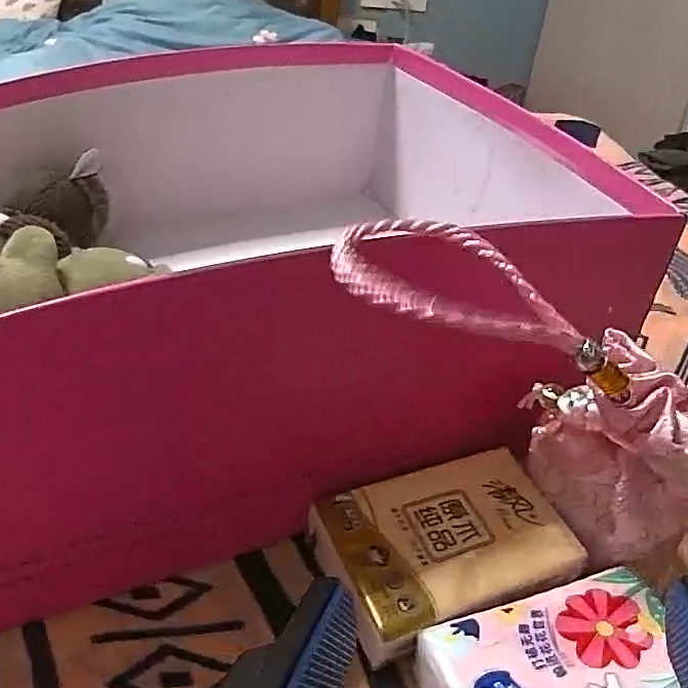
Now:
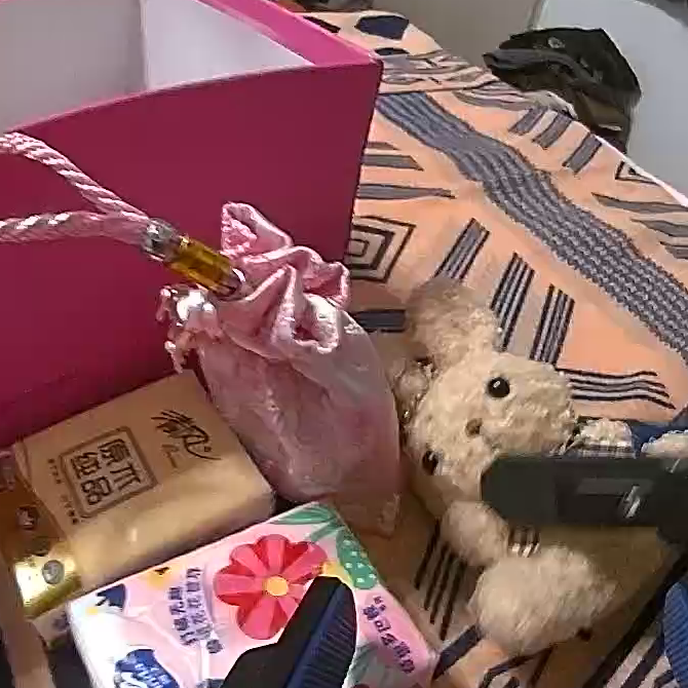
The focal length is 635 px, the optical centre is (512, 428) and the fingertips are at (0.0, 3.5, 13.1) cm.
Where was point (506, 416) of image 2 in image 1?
out of view
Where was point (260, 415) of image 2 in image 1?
[590, 494]
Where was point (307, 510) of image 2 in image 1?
[619, 572]
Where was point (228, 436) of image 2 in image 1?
[547, 507]
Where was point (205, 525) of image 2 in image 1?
[539, 576]
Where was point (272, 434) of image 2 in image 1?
[601, 510]
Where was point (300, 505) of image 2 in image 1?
[612, 567]
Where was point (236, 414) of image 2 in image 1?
[558, 490]
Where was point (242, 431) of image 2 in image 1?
[561, 505]
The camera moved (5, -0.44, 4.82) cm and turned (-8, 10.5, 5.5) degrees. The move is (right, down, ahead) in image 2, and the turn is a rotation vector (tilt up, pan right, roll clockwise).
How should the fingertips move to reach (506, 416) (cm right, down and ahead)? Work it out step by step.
In image 1: out of view, so can't triangulate
Depth by eye: about 16.3 cm
Right of the camera = (x - centre x) * depth / focal length = (506 - 512) * 16.3 / 635 = -0.2 cm
Down from the camera = (y - centre y) * depth / focal length = (416 - 428) * 16.3 / 635 = -0.3 cm
From the fingertips = (right, down, depth) - fingertips = (-0.2, -0.3, 16.3) - (0.0, 3.5, 13.1) = (-0.2, -3.8, 3.2) cm
If I closed now, would that point be between the fingertips? no
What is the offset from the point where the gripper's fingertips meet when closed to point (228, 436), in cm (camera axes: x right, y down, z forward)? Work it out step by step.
In image 1: (547, 507)
Lens distortion: too large to triangulate
Depth by eye: about 15.4 cm
Right of the camera: about -7.4 cm
Down from the camera: about 0.2 cm
From the fingertips = (right, down, depth) - fingertips = (-7.4, 0.2, 15.4) - (0.0, 3.5, 13.1) = (-7.4, -3.3, 2.3) cm
If I closed now, would that point be between the fingertips? no
